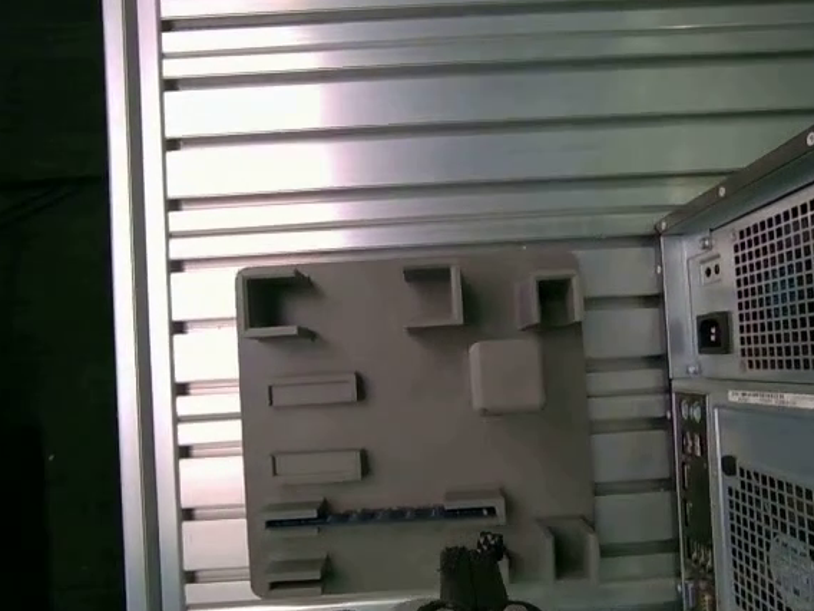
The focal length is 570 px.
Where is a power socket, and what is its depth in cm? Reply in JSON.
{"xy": [714, 333], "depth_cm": 32.4}
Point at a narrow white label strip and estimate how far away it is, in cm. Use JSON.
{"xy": [771, 402], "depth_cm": 25.1}
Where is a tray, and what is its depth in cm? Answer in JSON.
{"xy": [393, 415], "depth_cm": 35.6}
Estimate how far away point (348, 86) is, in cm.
36.9
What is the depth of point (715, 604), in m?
0.31
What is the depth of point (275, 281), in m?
0.34
